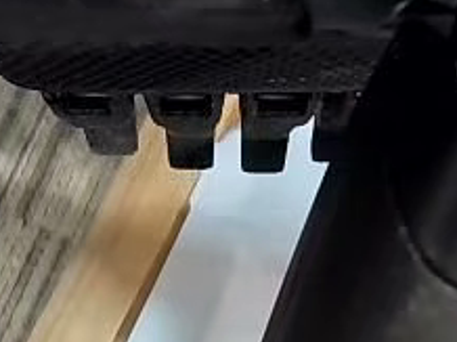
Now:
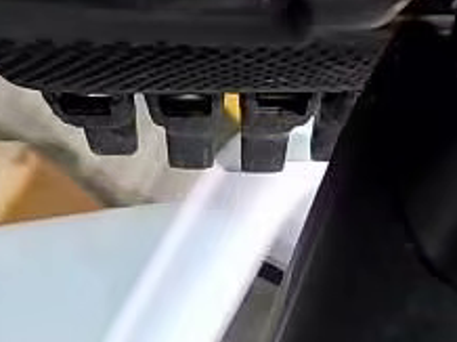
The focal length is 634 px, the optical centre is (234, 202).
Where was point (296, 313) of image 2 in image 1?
on the gripper
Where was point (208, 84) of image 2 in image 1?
on the gripper
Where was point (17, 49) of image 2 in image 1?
on the gripper
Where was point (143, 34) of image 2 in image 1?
on the gripper
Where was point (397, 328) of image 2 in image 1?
on the gripper
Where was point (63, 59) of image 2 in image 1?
on the gripper
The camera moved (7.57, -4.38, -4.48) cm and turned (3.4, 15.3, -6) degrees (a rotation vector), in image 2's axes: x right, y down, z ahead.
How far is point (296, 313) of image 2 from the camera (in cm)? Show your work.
Match in image 1: it moves with the camera, so can't triangulate
Depth by eye ≈ 7.0 cm
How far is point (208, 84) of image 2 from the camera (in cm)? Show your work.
Match in image 1: it moves with the camera, so can't triangulate
Depth by eye ≈ 9.6 cm
